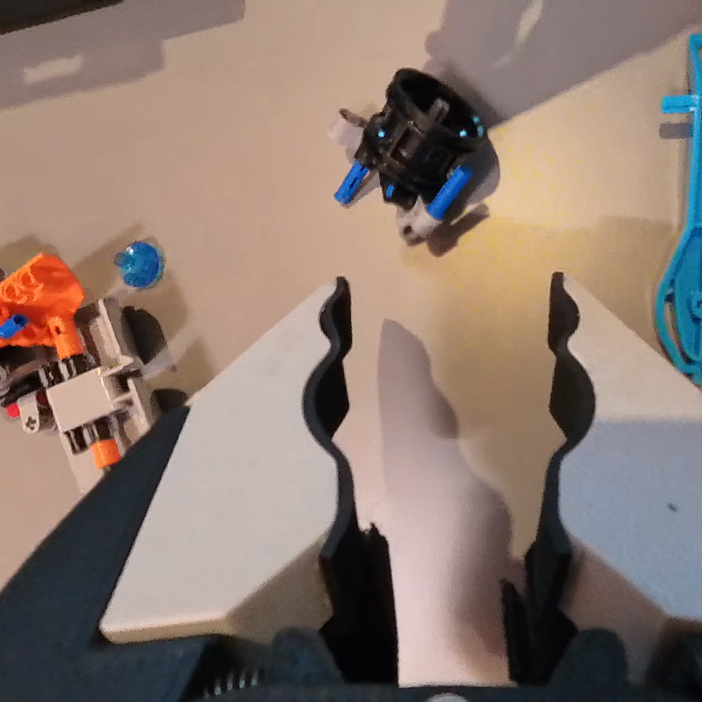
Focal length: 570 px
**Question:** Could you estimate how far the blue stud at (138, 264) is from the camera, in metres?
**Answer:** 0.210 metres

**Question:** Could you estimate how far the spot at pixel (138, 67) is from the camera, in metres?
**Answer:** 0.218 metres

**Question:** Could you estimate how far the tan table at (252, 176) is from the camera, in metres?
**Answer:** 0.201 metres

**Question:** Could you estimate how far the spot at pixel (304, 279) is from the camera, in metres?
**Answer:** 0.194 metres

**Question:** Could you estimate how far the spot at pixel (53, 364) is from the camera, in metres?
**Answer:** 0.217 metres

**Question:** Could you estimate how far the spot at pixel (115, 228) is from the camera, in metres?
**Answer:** 0.222 metres

